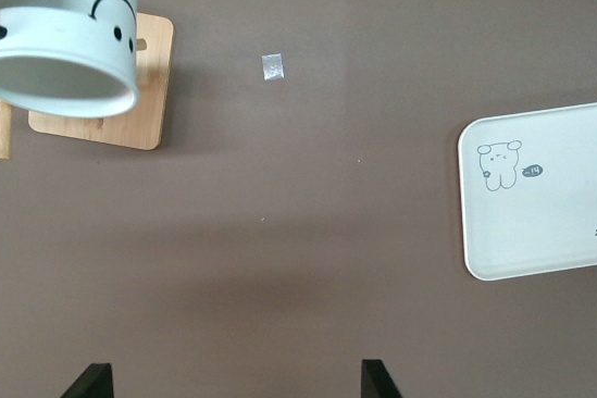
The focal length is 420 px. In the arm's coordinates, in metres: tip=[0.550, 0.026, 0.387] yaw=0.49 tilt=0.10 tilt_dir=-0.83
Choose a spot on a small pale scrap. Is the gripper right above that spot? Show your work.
Small pale scrap: pixel (274, 71)
Spot straight below the gripper: (251, 204)
Gap right in the image ≈ 0.033 m
Gap up in the image ≈ 0.167 m
Image right, in the arm's axes = (cos(yaw), sin(yaw)) = (cos(0.49), sin(0.49)) = (0.882, 0.471)
Image up, in the arm's axes = (-sin(yaw), cos(yaw)) = (-0.471, 0.882)
Move = gap right * image right + gap up * image up = 0.033 * (0.882, 0.471) + 0.167 * (-0.471, 0.882) = (-0.050, 0.163) m
Target = tip + move = (0.550, 0.026) + (-0.050, 0.163) = (0.500, 0.189) m
Length of the move = sqrt((-0.050)^2 + 0.163^2) = 0.170 m
Lined up (within 0.02 m)? 0.170 >= 0.02, so no
